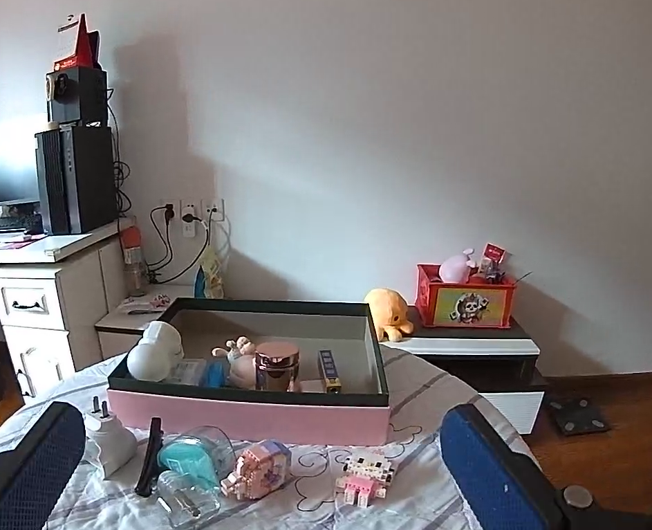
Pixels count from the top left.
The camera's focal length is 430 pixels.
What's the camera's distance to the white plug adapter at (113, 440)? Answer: about 31.0 cm
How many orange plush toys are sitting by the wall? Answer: One
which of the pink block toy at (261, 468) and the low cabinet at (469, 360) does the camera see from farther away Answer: the low cabinet
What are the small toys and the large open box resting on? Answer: They are on a table covered with a pale, patterned cloth.
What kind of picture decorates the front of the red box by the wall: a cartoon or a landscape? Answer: Cartoon
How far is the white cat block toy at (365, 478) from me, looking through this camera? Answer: about 31.0 cm
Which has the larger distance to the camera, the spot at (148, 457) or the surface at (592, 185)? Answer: the surface at (592, 185)
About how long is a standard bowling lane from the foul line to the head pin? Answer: About 18 metres (60 feet)
